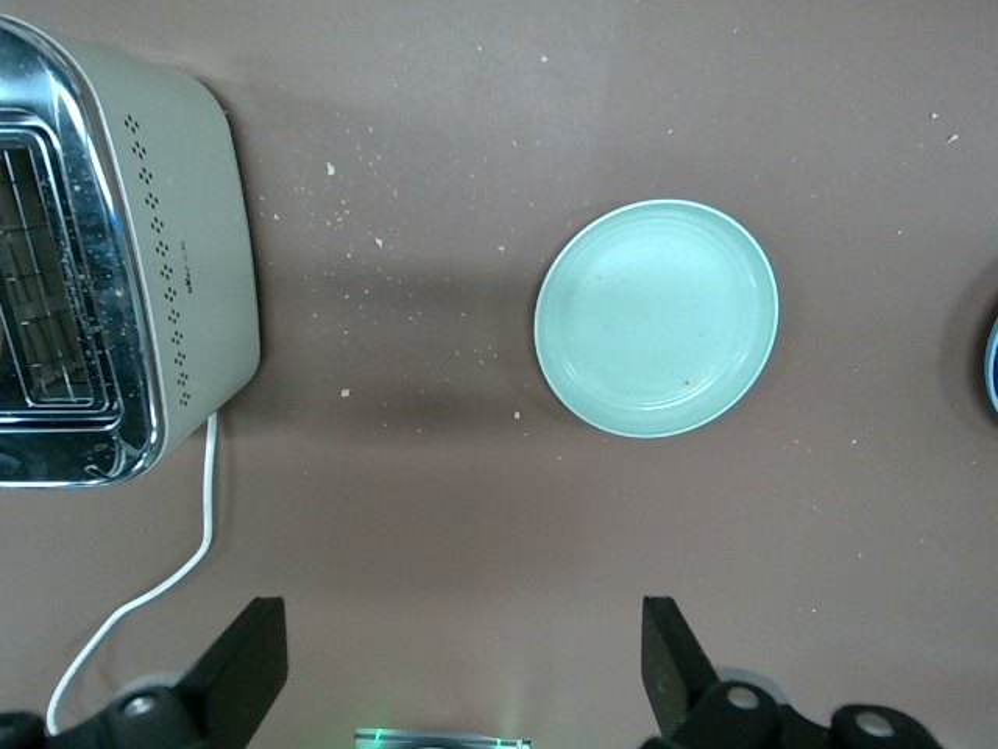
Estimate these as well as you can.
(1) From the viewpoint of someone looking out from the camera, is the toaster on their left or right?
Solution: left
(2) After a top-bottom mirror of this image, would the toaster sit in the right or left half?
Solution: left
